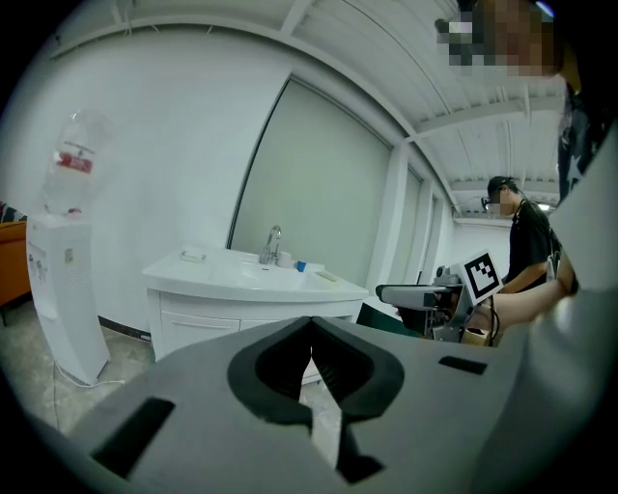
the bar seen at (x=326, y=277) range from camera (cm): 100
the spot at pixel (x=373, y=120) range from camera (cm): 131
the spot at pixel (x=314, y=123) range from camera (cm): 112
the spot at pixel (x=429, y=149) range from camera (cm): 153
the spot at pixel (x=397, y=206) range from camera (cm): 156
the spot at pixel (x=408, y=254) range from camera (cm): 209
